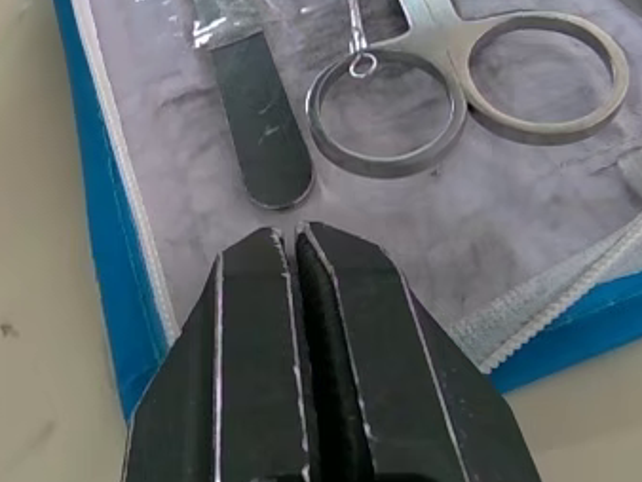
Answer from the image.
[request] From this vantage point, how far off is the scissors @ x=464, y=74?
(A) 181 mm (B) 123 mm
[reply] (B) 123 mm
[request] From this vantage point, how far off is the surface at x=339, y=268?
(A) 174 mm (B) 81 mm
[reply] (B) 81 mm
[request] From this vantage point, how far off is the surface at x=445, y=439?
(A) 63 mm (B) 22 mm (C) 37 mm
[reply] (A) 63 mm
[request] From this vantage point, how far off is the surface at x=266, y=162?
(A) 216 mm (B) 740 mm (C) 117 mm (D) 400 mm
[reply] (C) 117 mm
[request] From this vantage point, how far off is the surface at x=394, y=315?
(A) 74 mm (B) 143 mm
[reply] (A) 74 mm
